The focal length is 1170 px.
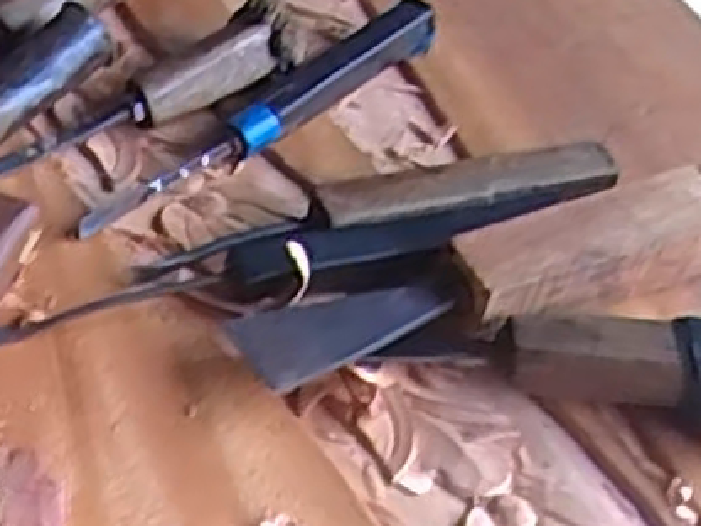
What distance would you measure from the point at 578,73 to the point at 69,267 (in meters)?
0.298

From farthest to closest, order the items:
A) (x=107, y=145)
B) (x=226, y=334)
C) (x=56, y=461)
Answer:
(x=107, y=145) → (x=226, y=334) → (x=56, y=461)

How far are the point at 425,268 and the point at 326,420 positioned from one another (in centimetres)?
7.6

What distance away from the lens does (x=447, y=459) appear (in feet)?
1.394

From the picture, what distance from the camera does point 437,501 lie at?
16.26 inches

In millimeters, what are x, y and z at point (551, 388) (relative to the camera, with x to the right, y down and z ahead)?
(72, 45, 440)

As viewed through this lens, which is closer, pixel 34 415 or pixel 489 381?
pixel 34 415

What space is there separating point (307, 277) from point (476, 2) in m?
0.247

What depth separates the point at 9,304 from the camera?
43.6cm

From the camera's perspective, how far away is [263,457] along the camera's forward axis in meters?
0.409

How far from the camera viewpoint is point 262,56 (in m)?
0.536

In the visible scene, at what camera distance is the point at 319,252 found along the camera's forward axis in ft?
1.517

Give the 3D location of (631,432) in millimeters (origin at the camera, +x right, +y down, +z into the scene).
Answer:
(101, 61, 445)

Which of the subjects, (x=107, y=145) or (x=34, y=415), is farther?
(x=107, y=145)

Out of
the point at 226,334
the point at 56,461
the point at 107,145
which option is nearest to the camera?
the point at 56,461

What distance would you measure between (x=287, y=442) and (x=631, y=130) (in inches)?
10.43

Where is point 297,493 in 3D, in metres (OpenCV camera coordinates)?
(-0.018, 0.078, 0.400)

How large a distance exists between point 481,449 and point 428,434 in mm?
19

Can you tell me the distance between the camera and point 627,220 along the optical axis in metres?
0.474

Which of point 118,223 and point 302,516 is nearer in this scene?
point 302,516

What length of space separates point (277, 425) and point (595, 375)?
0.379 ft

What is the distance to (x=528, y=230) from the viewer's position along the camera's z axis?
1.525ft

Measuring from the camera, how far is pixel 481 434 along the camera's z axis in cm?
43.7
